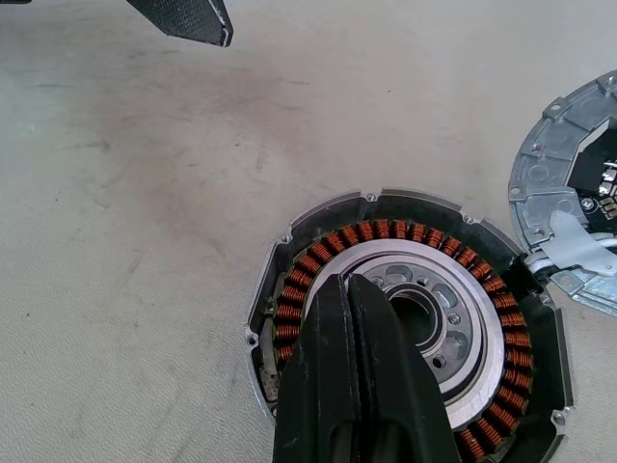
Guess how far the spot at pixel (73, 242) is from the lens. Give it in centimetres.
Estimated at 14.5 cm.

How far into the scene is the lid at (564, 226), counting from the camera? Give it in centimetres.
Roughly 11.6 cm from the viewpoint.

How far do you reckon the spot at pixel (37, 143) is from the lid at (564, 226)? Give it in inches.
8.4 in

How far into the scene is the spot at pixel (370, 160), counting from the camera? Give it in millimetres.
176 mm from the camera.

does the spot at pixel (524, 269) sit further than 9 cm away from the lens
Yes

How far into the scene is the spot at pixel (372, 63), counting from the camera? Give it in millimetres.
Roughly 216 mm from the viewpoint.

